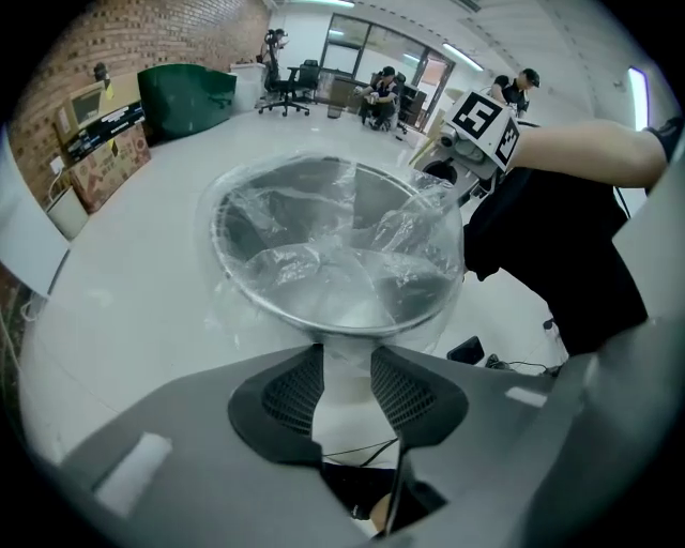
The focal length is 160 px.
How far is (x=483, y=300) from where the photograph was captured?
531mm

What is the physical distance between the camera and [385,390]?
0.080 metres

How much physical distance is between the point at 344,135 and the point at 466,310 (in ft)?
5.701

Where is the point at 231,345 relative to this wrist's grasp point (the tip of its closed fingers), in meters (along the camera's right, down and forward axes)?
(-0.249, 0.110, 0.175)

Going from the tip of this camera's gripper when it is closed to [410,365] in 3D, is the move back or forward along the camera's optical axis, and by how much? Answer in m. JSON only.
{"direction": "back", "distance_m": 0.046}

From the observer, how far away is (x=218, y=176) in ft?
1.927

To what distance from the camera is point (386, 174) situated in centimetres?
21.4

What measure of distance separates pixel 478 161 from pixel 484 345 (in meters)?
0.579

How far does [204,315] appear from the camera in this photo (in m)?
0.302

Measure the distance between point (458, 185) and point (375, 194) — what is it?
115mm

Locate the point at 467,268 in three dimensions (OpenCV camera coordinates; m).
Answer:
(0.306, -0.002, 0.349)

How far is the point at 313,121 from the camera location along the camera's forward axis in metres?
1.477

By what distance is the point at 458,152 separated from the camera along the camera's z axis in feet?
0.517

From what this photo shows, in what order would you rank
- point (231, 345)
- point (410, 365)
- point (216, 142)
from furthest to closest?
point (216, 142) > point (231, 345) > point (410, 365)

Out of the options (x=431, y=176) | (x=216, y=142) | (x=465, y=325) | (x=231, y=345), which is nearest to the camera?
(x=431, y=176)

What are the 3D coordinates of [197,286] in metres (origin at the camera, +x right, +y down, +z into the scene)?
(-0.378, 0.045, 0.330)

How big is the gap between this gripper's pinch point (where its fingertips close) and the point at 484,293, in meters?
0.731

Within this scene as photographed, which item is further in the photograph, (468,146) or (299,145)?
(299,145)

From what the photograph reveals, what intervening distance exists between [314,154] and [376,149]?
1.468 m

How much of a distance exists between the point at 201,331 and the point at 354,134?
6.603ft

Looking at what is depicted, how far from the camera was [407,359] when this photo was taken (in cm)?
6.9

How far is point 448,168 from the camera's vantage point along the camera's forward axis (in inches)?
7.18

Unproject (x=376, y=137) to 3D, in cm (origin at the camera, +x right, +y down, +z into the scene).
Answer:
(37.3, -156.2, 159.3)

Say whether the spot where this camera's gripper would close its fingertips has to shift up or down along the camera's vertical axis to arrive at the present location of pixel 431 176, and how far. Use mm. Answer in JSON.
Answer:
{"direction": "up", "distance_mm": 190}

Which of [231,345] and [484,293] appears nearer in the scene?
[231,345]

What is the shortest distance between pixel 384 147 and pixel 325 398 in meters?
1.942
